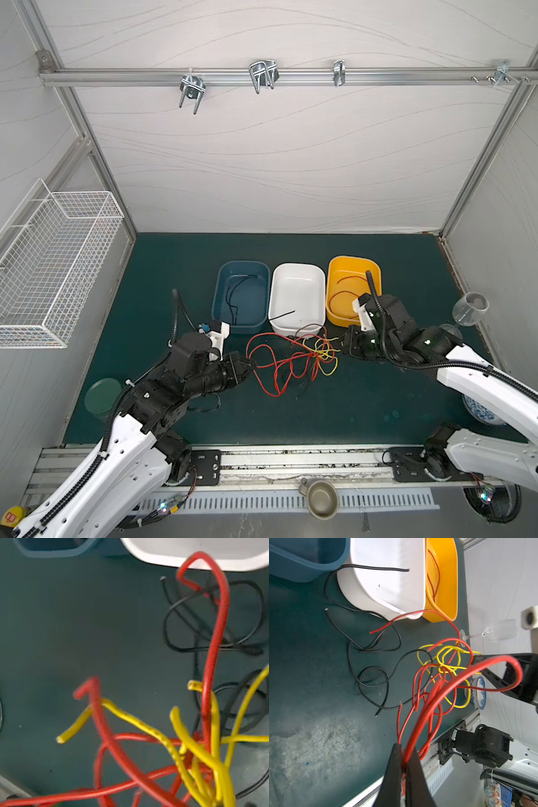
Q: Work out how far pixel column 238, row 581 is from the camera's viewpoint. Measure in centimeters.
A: Maybe 25.0 cm.
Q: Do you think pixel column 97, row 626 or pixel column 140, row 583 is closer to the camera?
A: Pixel column 140, row 583 is in front.
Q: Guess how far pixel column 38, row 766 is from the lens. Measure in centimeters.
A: About 52.5 cm.
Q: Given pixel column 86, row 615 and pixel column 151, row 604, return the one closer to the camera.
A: Pretty sure it's pixel column 151, row 604.
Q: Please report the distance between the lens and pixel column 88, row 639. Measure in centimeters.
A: It's roughly 41.5 cm from the lens.
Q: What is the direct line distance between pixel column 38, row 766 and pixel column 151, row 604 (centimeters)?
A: Looks like 29.3 cm.
